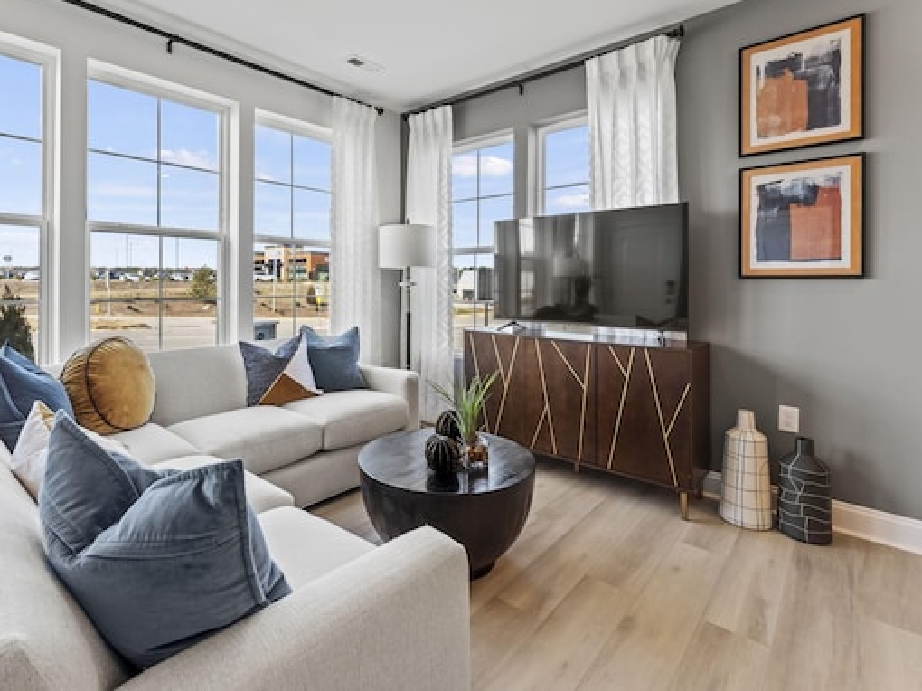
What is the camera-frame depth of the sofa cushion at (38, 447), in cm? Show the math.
Opposite edges: (32, 405), (128, 454)
Actual span parallel to the image plane ≈ 26.5 cm
Apparent span = √((128 - 32)² + (454 - 405)²) = 108 px
Focal length ≈ 510 px
Distance = focal length × actual span / apparent span = 510 × 26.5 / 108 = 125.1 cm
